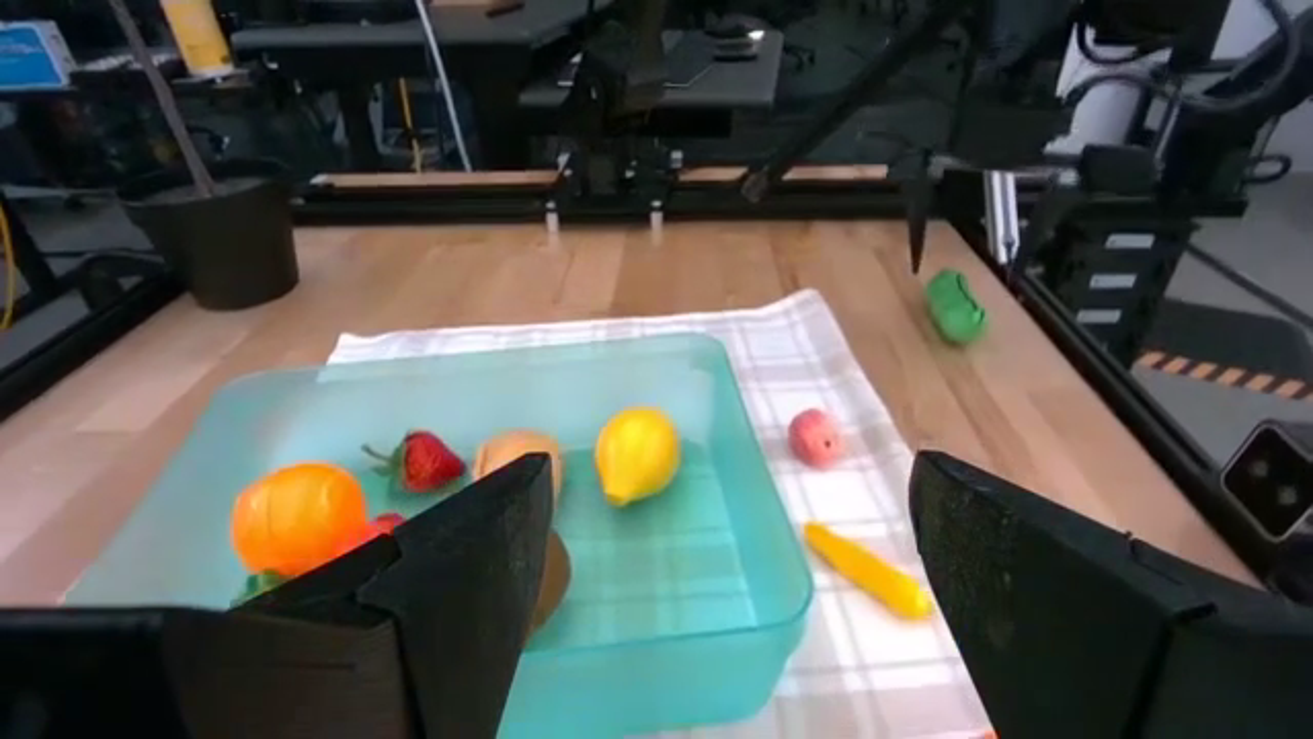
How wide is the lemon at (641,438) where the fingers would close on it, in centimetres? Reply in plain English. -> The lemon at (641,438) has a width of 4.1 centimetres.
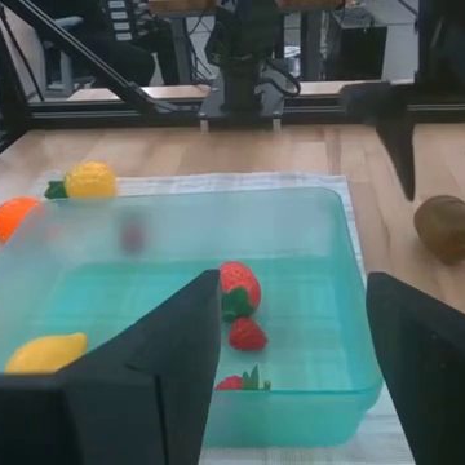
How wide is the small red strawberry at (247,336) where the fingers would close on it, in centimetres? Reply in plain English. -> The small red strawberry at (247,336) has a width of 2.4 centimetres.
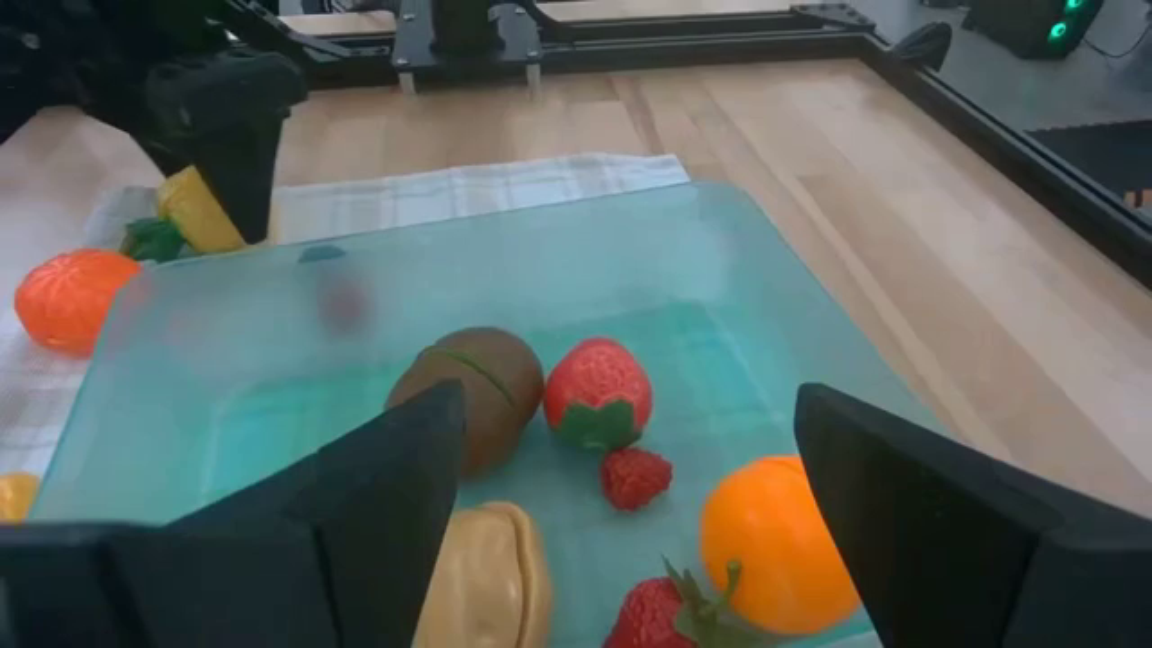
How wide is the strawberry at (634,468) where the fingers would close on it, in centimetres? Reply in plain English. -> The strawberry at (634,468) has a width of 2.6 centimetres.
